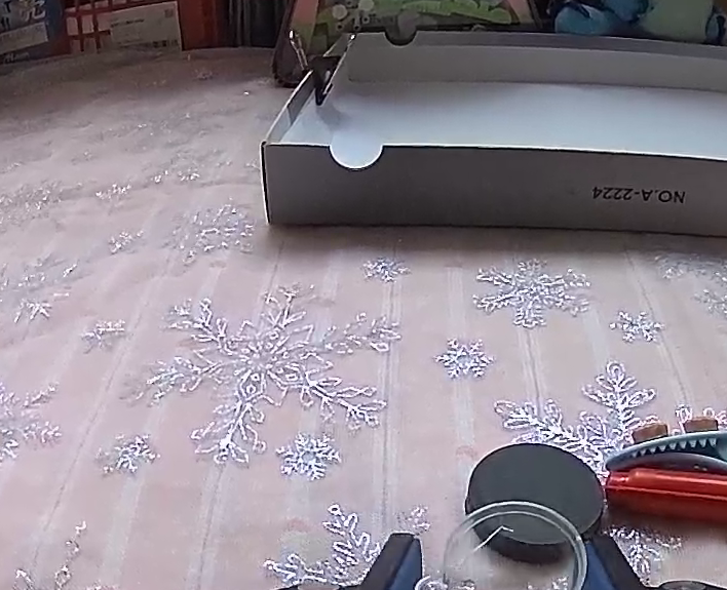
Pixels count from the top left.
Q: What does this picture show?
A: A gripper is over a pale pink cloth with a silvery snowflake pattern, with an open white box, a black disc, a clear round item and a red object on it.
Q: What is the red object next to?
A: The red object is next to the round black disc.
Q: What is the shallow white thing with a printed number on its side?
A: An open cardboard box
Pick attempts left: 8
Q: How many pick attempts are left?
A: There are 8 pick attempts left.
Q: The grey tray at pixel [605, 202] vs the point at pixel [692, 495]: is the first one farther from the camera?
A: yes
